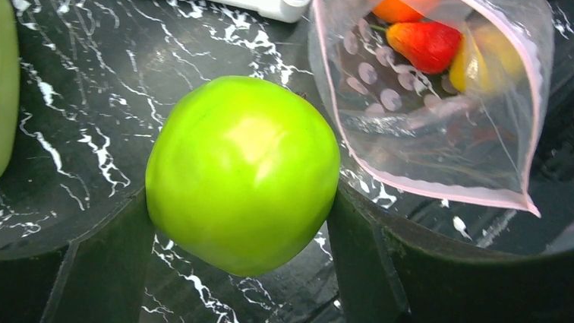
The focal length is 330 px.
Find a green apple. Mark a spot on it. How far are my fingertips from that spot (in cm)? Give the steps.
Where the fingertips would meet: at (242, 183), depth ≈ 14.9 cm
Green apple: at (243, 171), depth ≈ 10.4 cm
Ahead = object depth - fingertip depth = 10.4 - 14.9 = -4.5 cm
Right of the fingertips ≈ 0.1 cm
Down from the fingertips ≈ -0.9 cm
Total distance = √(ahead² + right² + down²) = √((-4.5)² + 0.1² + (-0.9)²) = 4.6 cm
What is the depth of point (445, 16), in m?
0.311
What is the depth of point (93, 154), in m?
0.356
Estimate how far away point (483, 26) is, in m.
0.260
